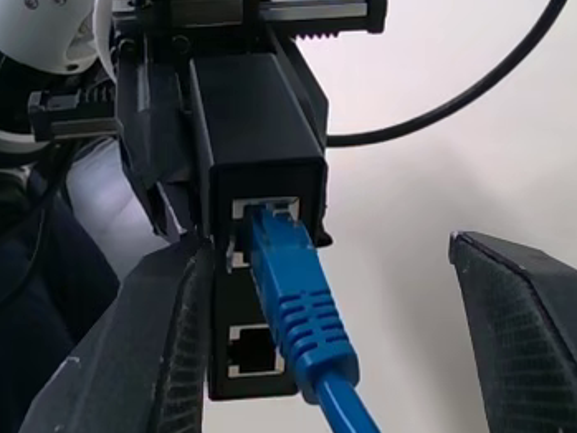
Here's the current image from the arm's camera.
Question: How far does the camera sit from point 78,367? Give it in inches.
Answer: 2.6 inches

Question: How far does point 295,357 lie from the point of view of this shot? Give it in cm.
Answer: 8.3 centimetres

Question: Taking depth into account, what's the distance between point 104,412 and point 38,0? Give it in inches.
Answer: 8.1 inches

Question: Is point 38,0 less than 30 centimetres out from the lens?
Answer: Yes

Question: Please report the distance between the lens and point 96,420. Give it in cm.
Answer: 6.1 centimetres

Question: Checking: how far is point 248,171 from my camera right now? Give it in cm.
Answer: 10.4 centimetres

